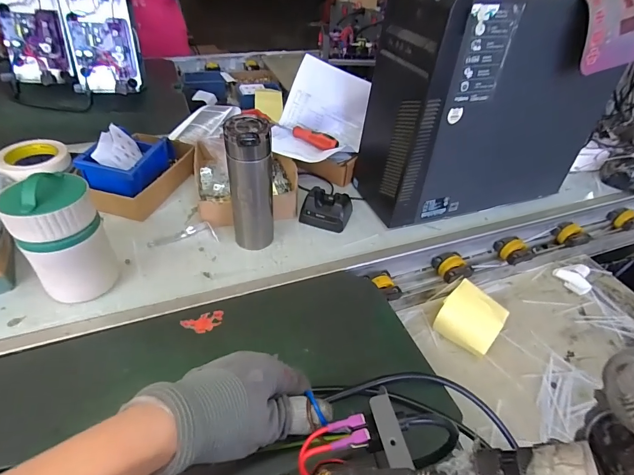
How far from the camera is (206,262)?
58.3 cm

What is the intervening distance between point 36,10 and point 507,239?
4.146 feet

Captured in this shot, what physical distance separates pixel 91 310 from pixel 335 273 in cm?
34.8

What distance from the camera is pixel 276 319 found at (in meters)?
0.50

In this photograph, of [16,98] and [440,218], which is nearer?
[440,218]

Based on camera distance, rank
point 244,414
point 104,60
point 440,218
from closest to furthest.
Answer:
point 244,414 → point 440,218 → point 104,60

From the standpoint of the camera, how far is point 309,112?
82.9cm

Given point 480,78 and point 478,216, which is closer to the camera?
point 480,78

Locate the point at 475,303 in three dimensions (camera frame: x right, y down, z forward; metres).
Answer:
(0.254, 0.106, 0.586)

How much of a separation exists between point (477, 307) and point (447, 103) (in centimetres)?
31.8

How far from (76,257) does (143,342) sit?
0.445 feet

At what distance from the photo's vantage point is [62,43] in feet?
3.26

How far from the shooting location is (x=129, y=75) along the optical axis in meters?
1.00

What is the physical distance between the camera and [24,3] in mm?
933

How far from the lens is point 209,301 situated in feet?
1.70

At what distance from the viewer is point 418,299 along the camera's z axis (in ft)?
2.07

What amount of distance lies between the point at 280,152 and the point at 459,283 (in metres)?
0.42

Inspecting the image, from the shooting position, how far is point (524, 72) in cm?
57.7

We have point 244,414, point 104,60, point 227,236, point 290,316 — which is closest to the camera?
point 244,414

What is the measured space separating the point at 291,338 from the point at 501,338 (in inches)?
14.46

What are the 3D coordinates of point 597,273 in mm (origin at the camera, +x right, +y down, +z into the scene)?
(562, 73, 734)

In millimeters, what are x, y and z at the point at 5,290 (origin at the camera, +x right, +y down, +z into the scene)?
(-435, 73, 511)
